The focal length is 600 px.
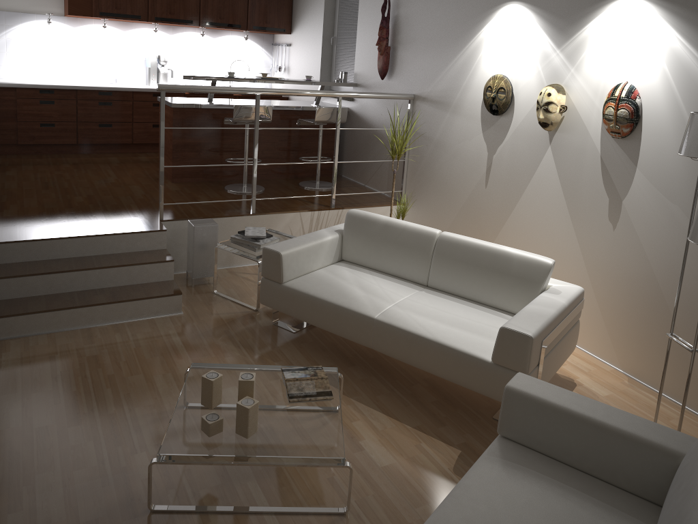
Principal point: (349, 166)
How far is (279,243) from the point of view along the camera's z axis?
3869mm

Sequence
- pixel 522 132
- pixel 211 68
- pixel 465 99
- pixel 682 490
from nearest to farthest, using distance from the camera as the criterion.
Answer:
pixel 682 490
pixel 522 132
pixel 465 99
pixel 211 68

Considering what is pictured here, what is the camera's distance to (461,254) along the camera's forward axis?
3695 millimetres

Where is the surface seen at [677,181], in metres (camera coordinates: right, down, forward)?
(1.85, 0.09, 3.36)

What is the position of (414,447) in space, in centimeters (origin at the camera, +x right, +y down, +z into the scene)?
(31, 134, 284)

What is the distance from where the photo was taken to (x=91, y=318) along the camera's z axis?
12.4ft

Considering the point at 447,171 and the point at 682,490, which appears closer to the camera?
the point at 682,490

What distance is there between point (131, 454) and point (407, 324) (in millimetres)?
1486

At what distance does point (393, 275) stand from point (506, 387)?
165 cm

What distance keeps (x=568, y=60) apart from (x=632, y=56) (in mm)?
475

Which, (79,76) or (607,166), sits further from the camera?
(79,76)

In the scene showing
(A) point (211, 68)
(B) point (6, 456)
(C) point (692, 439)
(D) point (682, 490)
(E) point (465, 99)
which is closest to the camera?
(D) point (682, 490)

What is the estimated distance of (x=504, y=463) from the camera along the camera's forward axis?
217cm

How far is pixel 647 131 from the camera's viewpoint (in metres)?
3.51

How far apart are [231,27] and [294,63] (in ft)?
3.08

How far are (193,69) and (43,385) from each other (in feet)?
18.2

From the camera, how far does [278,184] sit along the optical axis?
6.18 metres

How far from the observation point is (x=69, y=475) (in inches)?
98.5

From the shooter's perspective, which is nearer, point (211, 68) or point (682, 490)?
point (682, 490)

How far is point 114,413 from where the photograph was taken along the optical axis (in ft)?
9.63

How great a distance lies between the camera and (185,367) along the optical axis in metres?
3.40

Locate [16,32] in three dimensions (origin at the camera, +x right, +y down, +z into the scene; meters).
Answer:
(-3.92, -1.58, 7.02)

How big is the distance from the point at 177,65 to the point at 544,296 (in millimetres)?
6134
